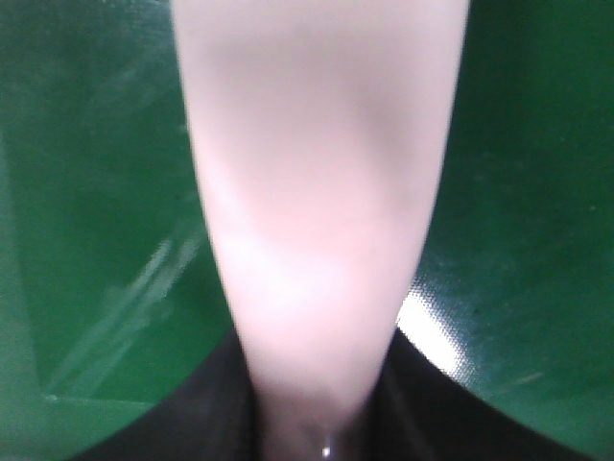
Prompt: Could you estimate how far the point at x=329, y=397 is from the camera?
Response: The point at x=329, y=397 appears at a camera distance of 87 millimetres.

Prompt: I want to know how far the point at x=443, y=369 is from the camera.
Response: Measured from the camera, the point at x=443, y=369 is 165 millimetres away.

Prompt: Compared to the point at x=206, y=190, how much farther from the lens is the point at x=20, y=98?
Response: Along the depth axis, the point at x=20, y=98 lies beyond the point at x=206, y=190 by 49 millimetres.

